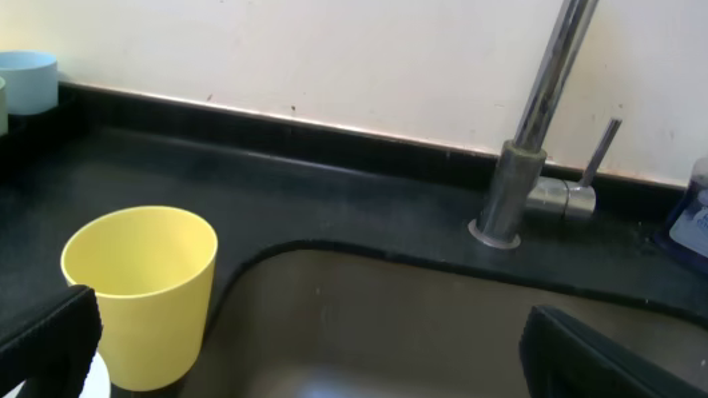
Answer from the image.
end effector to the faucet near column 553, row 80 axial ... 27.7 cm.
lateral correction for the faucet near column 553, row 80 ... Right.
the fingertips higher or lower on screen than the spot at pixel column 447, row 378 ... Higher.
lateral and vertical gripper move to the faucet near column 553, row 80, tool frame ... 19.1 cm to the right, then 3.0 cm down.
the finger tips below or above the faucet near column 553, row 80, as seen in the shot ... Below.
